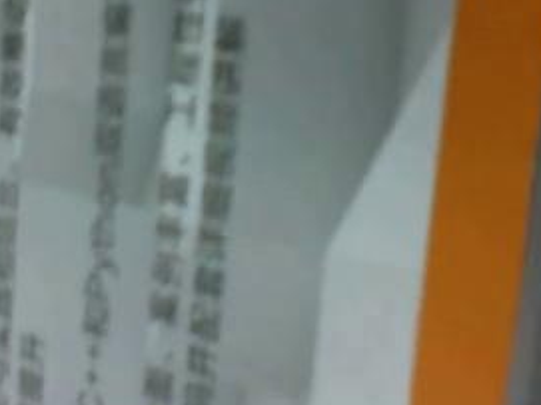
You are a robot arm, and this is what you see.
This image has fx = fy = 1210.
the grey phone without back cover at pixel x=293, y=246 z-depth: no grey phone without back cover in this image
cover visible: yes
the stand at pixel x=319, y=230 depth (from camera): not in the image
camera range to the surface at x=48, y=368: 131 millimeters
